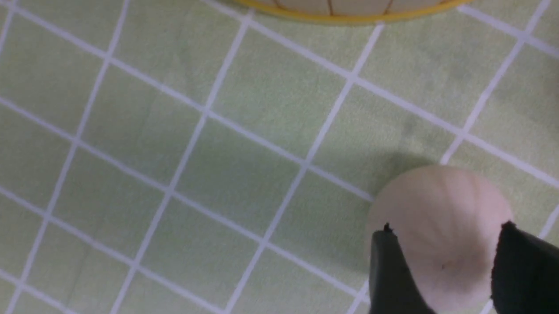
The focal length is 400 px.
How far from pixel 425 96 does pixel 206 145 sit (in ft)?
0.302

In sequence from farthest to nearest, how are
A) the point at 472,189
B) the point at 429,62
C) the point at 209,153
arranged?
the point at 209,153 > the point at 429,62 > the point at 472,189

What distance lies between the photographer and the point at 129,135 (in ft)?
0.588

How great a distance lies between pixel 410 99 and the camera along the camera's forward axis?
0.514 feet

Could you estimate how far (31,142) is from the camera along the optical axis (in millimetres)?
189

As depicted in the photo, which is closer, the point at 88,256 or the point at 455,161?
the point at 455,161

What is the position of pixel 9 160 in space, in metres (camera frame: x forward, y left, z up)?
(0.192, 0.127, -0.002)

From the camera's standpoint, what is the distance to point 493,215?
0.422ft

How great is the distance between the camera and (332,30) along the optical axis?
158mm

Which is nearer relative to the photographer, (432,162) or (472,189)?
(472,189)

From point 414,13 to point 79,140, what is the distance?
151mm

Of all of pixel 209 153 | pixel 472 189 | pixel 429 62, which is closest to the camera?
pixel 472 189

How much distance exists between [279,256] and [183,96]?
0.081 m

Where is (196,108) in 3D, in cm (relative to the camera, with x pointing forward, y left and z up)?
(17.2, 3.5, 2.1)

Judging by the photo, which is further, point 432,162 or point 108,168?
point 108,168

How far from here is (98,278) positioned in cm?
19.4

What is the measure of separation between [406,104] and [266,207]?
0.236 feet

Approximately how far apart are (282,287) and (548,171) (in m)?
0.119

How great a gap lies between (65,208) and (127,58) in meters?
0.077

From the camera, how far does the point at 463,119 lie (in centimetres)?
15.5

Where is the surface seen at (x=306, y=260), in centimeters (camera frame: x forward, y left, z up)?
(17.5, -1.2, -4.6)

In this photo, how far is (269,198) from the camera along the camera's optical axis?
0.173 m

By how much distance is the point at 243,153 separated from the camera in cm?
17.2
